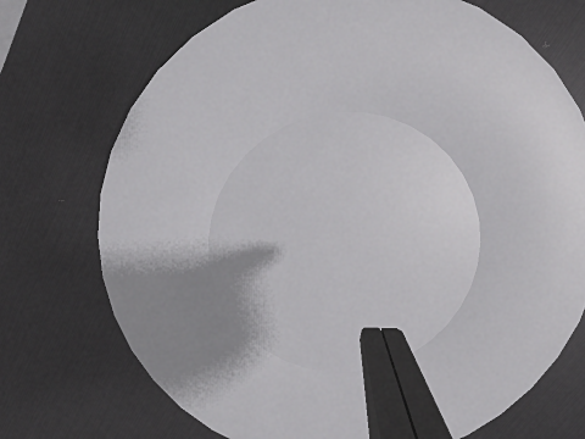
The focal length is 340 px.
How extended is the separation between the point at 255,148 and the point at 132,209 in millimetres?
68

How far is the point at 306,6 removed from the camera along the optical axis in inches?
5.68

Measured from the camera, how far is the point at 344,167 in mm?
168

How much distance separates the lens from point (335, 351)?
189 mm

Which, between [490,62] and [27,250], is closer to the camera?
[490,62]

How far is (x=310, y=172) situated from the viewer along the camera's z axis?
168 mm

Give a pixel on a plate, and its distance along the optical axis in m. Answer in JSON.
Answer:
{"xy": [349, 214], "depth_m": 0.173}

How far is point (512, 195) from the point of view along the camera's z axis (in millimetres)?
165

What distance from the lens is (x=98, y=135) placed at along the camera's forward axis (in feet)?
0.554

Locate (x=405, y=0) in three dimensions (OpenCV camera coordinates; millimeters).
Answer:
(48, -93, 143)

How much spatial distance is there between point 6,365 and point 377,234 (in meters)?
0.228

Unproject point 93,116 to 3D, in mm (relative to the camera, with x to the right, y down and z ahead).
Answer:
(-100, -52, 167)

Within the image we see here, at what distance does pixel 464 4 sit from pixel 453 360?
0.173 m

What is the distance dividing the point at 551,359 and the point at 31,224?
0.933ft

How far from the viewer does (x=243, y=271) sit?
0.179 meters

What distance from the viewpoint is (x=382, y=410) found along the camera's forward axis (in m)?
0.082
